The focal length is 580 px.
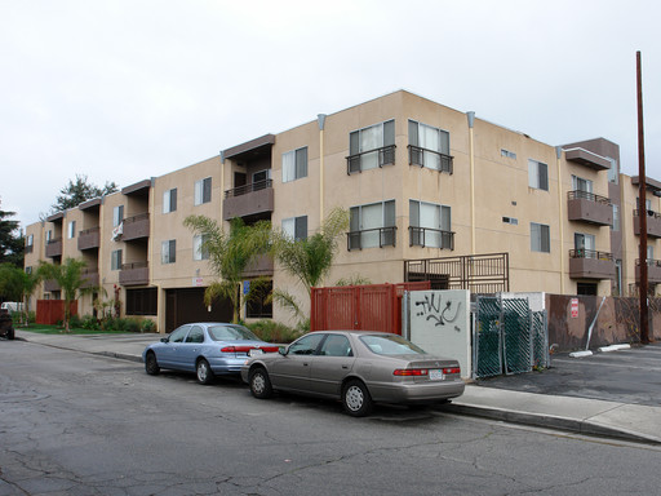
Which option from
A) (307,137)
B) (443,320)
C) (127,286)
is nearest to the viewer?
(443,320)

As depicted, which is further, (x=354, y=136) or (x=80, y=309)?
(x=80, y=309)

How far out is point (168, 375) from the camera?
15.7 metres

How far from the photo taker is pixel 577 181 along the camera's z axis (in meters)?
29.5

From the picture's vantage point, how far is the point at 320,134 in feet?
77.9

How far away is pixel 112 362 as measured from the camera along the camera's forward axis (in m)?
19.3

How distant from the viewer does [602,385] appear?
12.1 meters

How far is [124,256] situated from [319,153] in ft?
66.1

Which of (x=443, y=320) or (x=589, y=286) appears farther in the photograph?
(x=589, y=286)

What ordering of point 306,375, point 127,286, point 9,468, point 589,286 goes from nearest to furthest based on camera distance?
point 9,468
point 306,375
point 589,286
point 127,286

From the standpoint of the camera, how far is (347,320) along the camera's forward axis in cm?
1539

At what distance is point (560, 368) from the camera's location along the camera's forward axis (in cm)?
1483

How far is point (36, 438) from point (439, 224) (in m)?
16.3

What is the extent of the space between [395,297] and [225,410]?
18.2 feet

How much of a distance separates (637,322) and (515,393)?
46.8 feet

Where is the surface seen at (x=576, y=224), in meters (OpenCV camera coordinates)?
(12.51, -1.22, 29.06)

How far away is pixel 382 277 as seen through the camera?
20810 millimetres

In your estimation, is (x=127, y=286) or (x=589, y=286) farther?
(x=127, y=286)

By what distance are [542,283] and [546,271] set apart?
782mm

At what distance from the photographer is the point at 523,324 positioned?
14.2 m

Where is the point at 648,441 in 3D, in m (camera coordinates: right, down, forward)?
(4.32, 2.62, 7.72)

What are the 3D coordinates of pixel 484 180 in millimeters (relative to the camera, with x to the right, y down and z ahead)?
(6382, -2805, 23805)

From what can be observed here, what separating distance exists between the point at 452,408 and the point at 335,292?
20.3ft
